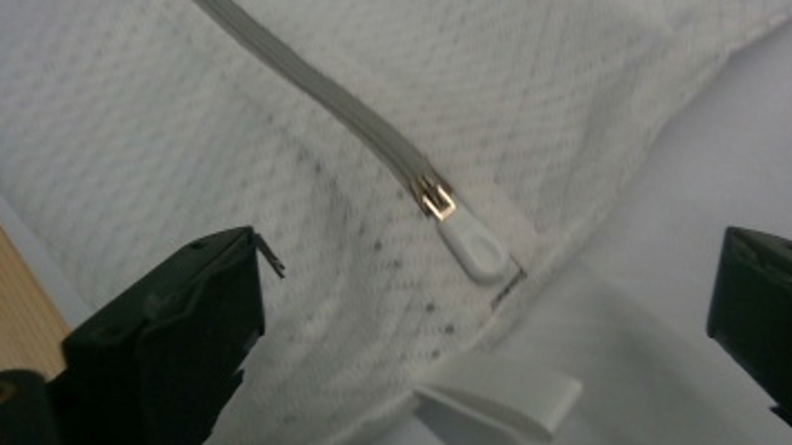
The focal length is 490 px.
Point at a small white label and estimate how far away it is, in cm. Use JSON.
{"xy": [503, 403], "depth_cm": 10.0}
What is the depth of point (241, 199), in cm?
13.3
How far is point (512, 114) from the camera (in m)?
0.14
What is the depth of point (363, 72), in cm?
15.4
